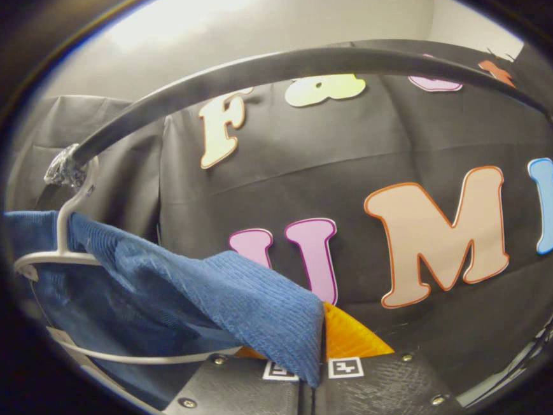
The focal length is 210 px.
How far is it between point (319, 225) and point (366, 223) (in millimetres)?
103

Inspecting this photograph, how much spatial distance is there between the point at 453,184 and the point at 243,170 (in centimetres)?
52.2

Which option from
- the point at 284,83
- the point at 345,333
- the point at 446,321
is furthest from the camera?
the point at 284,83

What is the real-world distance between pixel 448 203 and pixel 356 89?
40.8cm

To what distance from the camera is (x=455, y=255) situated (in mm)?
293

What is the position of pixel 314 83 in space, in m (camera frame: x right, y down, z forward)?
(0.090, -0.422, 0.492)

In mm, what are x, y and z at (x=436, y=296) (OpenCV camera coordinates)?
(346, 225, 306)

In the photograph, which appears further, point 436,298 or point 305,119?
point 305,119

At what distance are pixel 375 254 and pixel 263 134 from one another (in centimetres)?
45.0

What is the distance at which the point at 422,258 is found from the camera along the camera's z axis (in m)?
0.324

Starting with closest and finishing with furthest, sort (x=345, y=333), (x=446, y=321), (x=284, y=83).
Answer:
1. (x=345, y=333)
2. (x=446, y=321)
3. (x=284, y=83)

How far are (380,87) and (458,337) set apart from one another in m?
0.787

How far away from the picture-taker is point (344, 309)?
1.313 feet

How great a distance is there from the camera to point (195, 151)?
25.36 inches

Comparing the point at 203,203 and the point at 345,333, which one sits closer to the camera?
the point at 345,333

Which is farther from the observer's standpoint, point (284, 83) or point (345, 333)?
point (284, 83)

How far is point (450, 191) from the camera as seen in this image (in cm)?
31.1

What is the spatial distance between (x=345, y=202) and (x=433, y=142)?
0.272m

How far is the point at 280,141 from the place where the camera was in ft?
1.661

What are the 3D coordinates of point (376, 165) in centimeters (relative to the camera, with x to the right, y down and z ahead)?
(21.2, -10.6, 39.3)

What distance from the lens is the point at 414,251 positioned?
338 mm

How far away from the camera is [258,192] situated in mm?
519

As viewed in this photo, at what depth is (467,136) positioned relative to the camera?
296 millimetres
